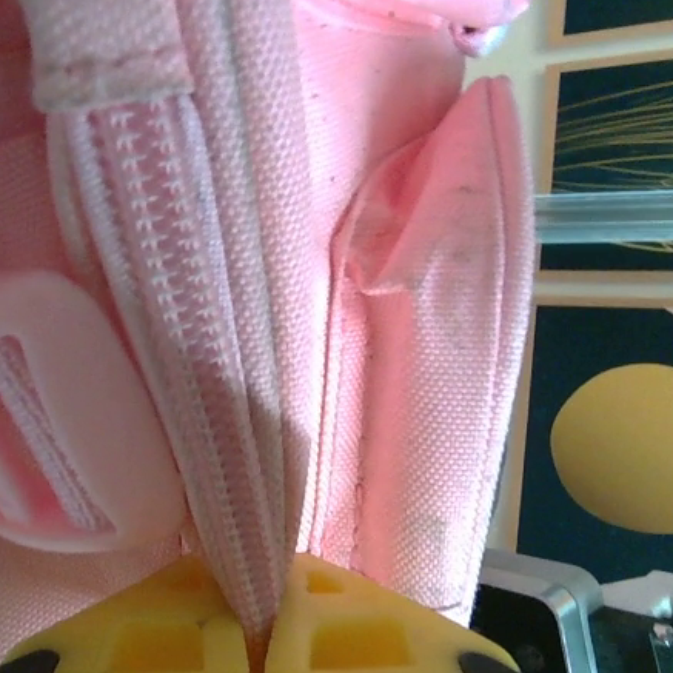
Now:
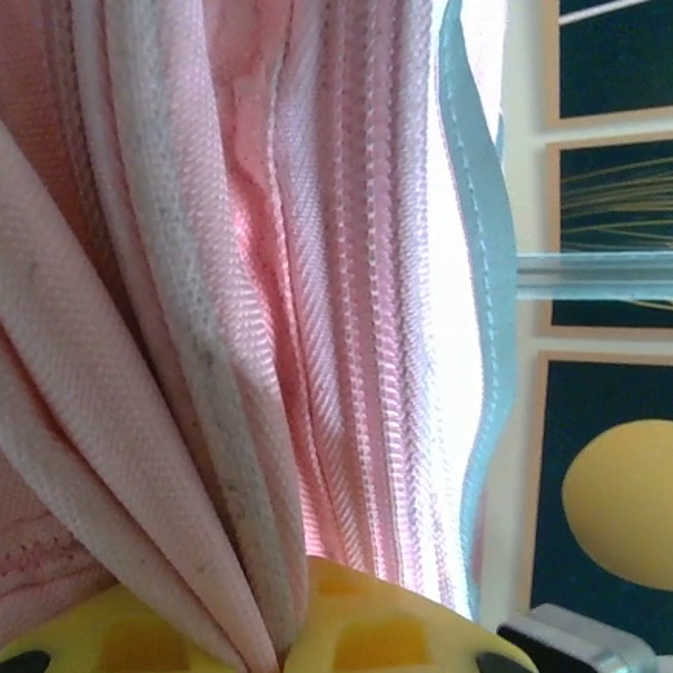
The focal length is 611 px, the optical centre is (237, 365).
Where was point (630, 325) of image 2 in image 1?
[621, 268]
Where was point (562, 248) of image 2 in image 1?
[554, 188]
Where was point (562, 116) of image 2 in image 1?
[566, 32]
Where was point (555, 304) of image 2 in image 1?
[544, 247]
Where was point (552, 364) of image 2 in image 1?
[540, 309]
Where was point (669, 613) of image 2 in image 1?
[656, 556]
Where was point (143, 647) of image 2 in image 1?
on the gripper
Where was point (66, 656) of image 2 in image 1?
on the gripper
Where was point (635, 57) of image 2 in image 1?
out of view
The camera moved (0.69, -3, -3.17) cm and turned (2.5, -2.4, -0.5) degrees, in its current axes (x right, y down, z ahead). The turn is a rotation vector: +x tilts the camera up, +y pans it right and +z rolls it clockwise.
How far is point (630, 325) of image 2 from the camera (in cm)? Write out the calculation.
Same point in image 1: (621, 268)
Lens distortion: small
With the camera's turn undone = (621, 268) rotated by (-2.5, 2.4, 0.5) degrees = (656, 296)
Disparity in y = 296 - 325 = -29 px
Pixels from centre = 296 - 365 = -69 px
Depth = (focal length * move down - pixels from centre * move ahead) / disparity = (611 * (-3) - (-69) * (-3.17)) / (-29) = (-1833 - 218.73) / (-29) = -2051.73 / (-29) = 70.7 cm
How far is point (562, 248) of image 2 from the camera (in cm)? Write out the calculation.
Same point in image 1: (554, 188)
Lens distortion: small
With the camera's turn undone = (554, 188) rotated by (-2.5, 2.4, 0.5) degrees = (585, 216)
Disparity in y = 216 - 248 = -32 px
Pixels from centre = 216 - 365 = -149 px
Depth = (focal length * move down - pixels from centre * move ahead) / disparity = (611 * (-3) - (-149) * (-3.17)) / (-32) = (-1833 - 472.33) / (-32) = -2305.33 / (-32) = 72.0 cm
